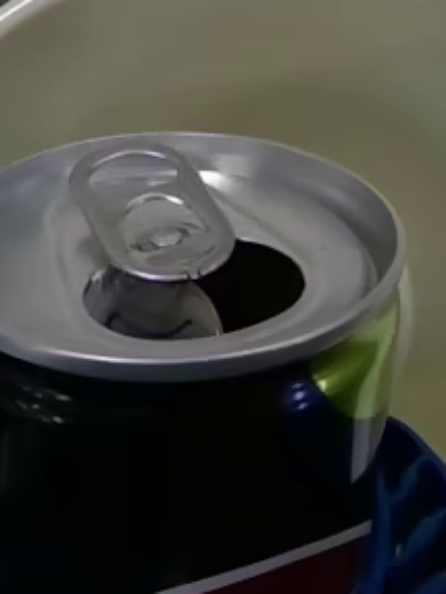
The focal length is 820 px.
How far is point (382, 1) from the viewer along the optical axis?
0.198 meters

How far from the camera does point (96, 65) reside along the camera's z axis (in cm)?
22.3

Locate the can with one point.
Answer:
(169, 403)

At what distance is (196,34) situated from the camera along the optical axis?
22.1 centimetres

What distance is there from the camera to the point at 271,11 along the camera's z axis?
0.210 metres

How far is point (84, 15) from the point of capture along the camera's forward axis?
19.9cm

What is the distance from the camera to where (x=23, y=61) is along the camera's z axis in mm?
205

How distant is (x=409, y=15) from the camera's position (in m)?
0.201
